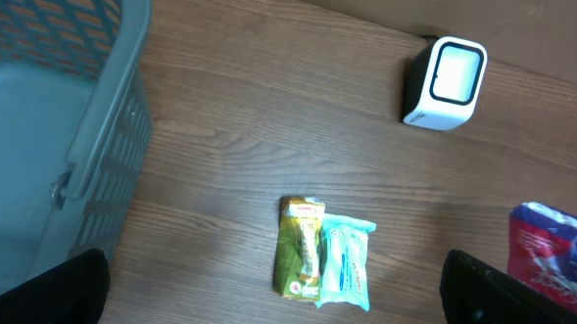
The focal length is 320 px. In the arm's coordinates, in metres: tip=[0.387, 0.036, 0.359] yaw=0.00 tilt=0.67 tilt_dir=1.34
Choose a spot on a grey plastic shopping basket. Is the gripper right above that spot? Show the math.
Grey plastic shopping basket: at (54, 117)
Spot straight below the gripper: (221, 226)
Gap right in the image ≈ -0.229 m
Gap up in the image ≈ 0.143 m
Image right, in the arm's axes = (cos(yaw), sin(yaw)) = (cos(0.00), sin(0.00)) = (1.000, 0.000)
Image up, in the arm's axes = (-sin(yaw), cos(yaw)) = (0.000, 1.000)
Move = gap right · image right + gap up · image up = -0.229 · (1.000, 0.000) + 0.143 · (0.000, 1.000) = (-0.229, 0.143) m
Target = tip + move = (0.387, 0.036) + (-0.229, 0.143) = (0.158, 0.179) m
Distance to move = √((-0.229)² + 0.143²) = 0.270 m
Lined up (within 0.02 m)? 0.270 ≥ 0.02, so no
